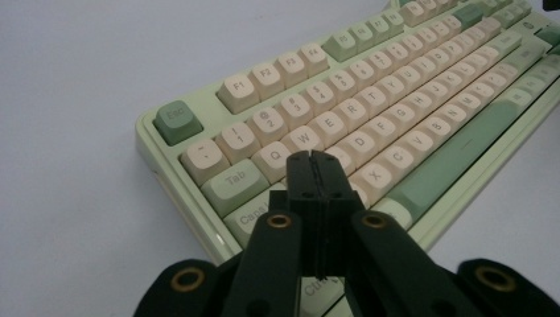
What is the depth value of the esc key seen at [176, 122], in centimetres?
Depth: 14.0 centimetres.

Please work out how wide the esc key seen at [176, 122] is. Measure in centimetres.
Maybe 2.0 centimetres.

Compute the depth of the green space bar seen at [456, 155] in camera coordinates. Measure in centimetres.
15.5 centimetres.

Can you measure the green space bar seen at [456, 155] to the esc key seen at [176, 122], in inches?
That's roughly 5.8 inches.

